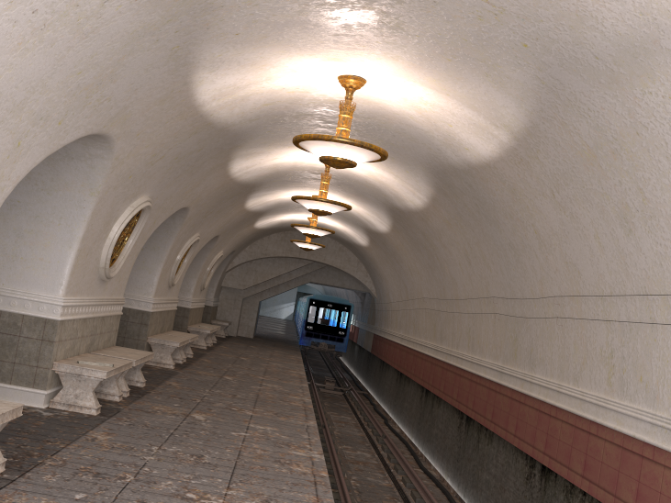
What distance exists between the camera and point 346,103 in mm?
8439

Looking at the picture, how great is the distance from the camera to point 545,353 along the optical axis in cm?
970

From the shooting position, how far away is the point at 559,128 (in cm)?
697

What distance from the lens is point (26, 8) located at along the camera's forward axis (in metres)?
4.67

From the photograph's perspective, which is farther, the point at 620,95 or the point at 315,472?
the point at 315,472

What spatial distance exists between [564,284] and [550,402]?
1.39 meters

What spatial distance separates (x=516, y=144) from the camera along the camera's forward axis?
8.05 m

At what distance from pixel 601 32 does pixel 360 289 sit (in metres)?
25.0

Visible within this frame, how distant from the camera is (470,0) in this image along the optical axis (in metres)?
5.86

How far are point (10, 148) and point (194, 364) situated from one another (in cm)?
1091

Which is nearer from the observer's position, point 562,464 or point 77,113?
point 77,113

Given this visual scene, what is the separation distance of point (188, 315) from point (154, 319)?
5.43m

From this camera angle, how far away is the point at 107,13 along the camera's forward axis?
5.40 meters

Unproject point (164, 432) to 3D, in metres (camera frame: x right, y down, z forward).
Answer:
(-1.83, 1.94, 8.63)

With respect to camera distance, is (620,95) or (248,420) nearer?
(620,95)

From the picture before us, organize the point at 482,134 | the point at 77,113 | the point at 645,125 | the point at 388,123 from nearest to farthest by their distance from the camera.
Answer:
the point at 645,125 → the point at 77,113 → the point at 482,134 → the point at 388,123

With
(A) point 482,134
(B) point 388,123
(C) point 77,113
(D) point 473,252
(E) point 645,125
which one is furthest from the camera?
(D) point 473,252

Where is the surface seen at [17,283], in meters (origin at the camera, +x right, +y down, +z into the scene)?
(-3.51, 0.35, 8.86)

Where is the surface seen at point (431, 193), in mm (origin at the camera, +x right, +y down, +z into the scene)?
(1443, -874, 12291)

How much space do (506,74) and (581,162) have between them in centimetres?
102

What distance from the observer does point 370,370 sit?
28470 millimetres

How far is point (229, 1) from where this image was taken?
6113 mm

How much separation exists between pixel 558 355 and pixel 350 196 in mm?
8393
